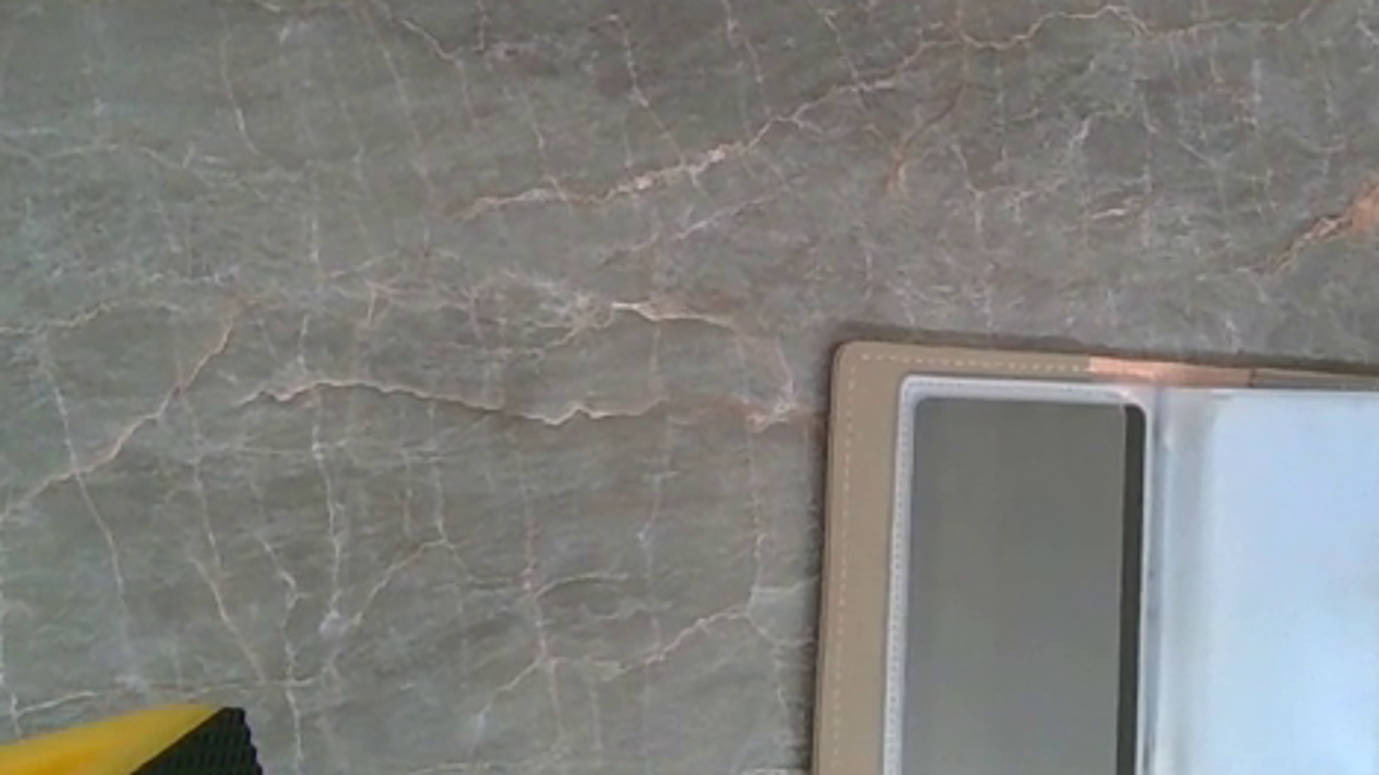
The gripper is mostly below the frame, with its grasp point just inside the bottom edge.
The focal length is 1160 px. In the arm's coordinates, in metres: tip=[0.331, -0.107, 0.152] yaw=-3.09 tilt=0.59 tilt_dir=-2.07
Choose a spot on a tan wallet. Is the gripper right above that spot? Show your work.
Tan wallet: pixel (1135, 602)
Going straight down, the gripper lands at: (597, 542)
Error right in the image: about 0.116 m
Error up in the image: about -0.018 m
Image right, in the arm's axes = (cos(yaw), sin(yaw)) = (cos(-3.09), sin(-3.09)) = (-0.999, -0.052)
Image up, in the arm's axes = (-sin(yaw), cos(yaw)) = (0.052, -0.999)
Move = error right * image right + error up * image up = 0.116 * (-0.999, -0.052) + (-0.018) * (0.052, -0.999) = (-0.117, 0.012) m
Goal = tip + move = (0.331, -0.107) + (-0.117, 0.012) = (0.214, -0.095) m
Length of the move = sqrt((-0.117)^2 + 0.012^2) = 0.118 m
Lined up (within 0.02 m)? 0.118 >= 0.02, so no
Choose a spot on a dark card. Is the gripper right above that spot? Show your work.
Dark card: pixel (1018, 608)
Going straight down, the gripper lands at: (597, 542)
Error right in the image: about 0.089 m
Error up in the image: about -0.019 m
Image right, in the arm's axes = (cos(yaw), sin(yaw)) = (cos(-3.09), sin(-3.09)) = (-0.999, -0.052)
Image up, in the arm's axes = (-sin(yaw), cos(yaw)) = (0.052, -0.999)
Move = error right * image right + error up * image up = 0.089 * (-0.999, -0.052) + (-0.019) * (0.052, -0.999) = (-0.090, 0.014) m
Goal = tip + move = (0.331, -0.107) + (-0.090, 0.014) = (0.241, -0.093) m
Length of the move = sqrt((-0.090)^2 + 0.014^2) = 0.091 m
Lined up (within 0.02 m)? 0.091 >= 0.02, so no
